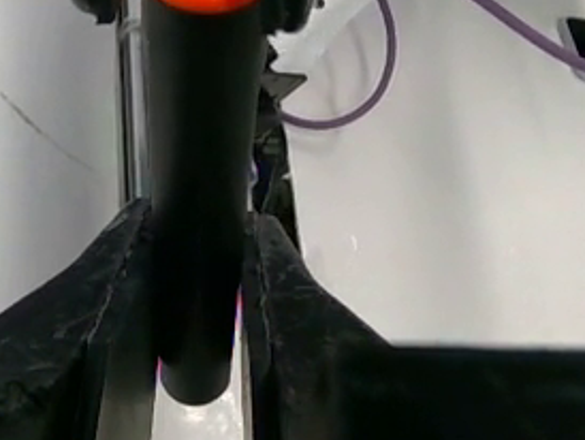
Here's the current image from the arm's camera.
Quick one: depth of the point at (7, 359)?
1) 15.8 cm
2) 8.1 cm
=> 2)
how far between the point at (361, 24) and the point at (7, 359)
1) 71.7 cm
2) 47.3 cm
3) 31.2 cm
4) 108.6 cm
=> 1)
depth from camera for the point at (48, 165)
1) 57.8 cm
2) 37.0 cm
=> 1)
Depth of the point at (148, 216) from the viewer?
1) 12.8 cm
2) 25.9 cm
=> 1)
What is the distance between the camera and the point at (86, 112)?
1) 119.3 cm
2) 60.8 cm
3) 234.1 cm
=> 2)
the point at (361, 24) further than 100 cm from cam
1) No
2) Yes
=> 1)
